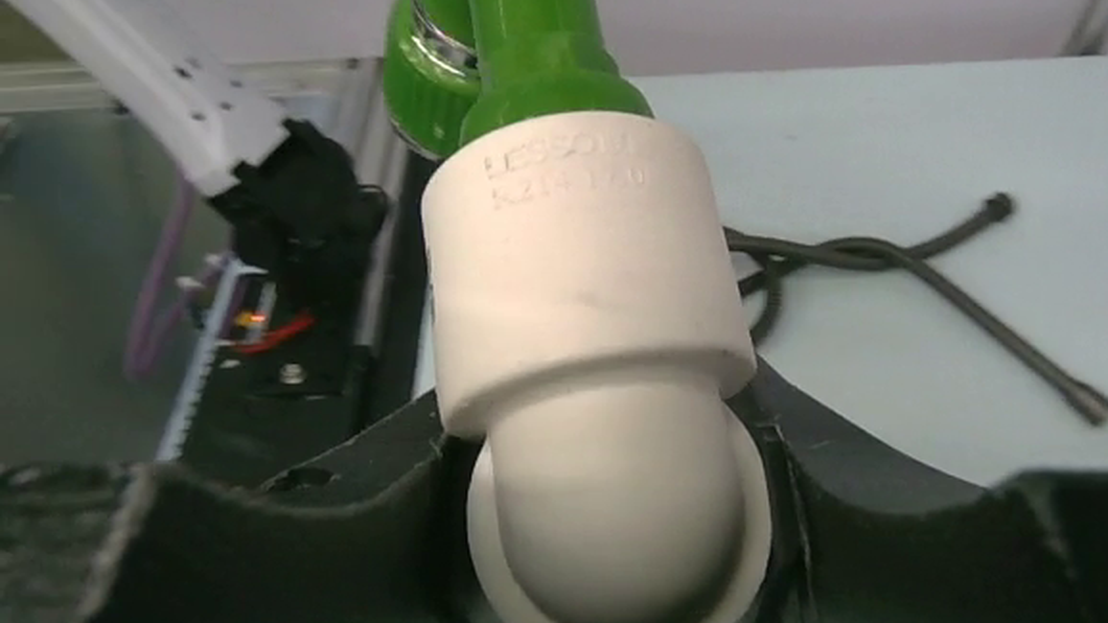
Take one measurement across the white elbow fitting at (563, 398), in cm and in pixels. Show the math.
True size ≈ 3.7 cm
Opposite edges: (441, 411), (748, 380)
Size in pixels = √((748 - 441)² + (411 - 380)²) = 309 px
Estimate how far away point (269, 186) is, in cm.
48.0
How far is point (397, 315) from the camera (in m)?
0.586
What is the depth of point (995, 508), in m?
0.039
